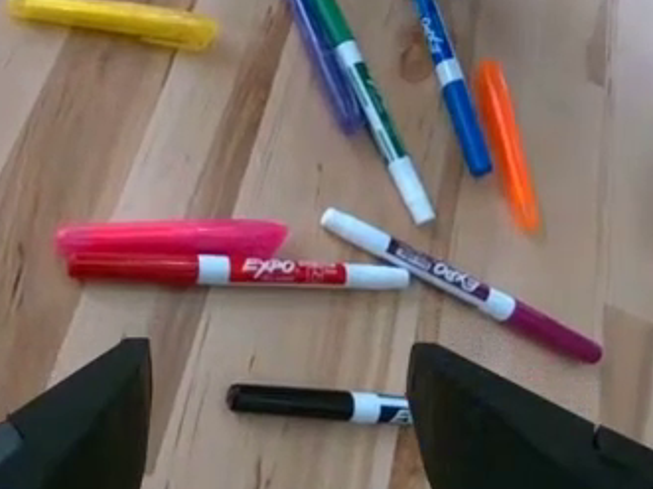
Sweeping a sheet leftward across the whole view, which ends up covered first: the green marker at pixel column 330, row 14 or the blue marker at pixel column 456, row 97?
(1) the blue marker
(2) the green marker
1

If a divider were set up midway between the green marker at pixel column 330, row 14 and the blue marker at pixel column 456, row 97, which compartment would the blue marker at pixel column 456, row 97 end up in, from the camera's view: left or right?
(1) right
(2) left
1

